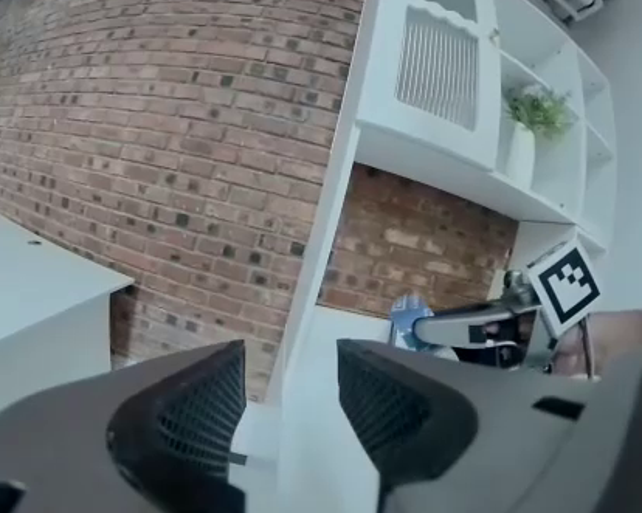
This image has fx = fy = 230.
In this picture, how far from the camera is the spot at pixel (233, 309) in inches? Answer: about 29.2 inches
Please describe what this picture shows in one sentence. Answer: A tilted view past two dark gripper fingers shows a brick-patterned wall, white furniture with shelves and a potted green plant, and a second gripping device bearing a black-and-white square marker near a blue and white object.
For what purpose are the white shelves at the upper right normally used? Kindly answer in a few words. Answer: Storing and displaying items.
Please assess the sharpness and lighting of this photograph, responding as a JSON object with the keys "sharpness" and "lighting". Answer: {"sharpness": "somewhat soft", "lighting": "moderate, without harsh glare"}
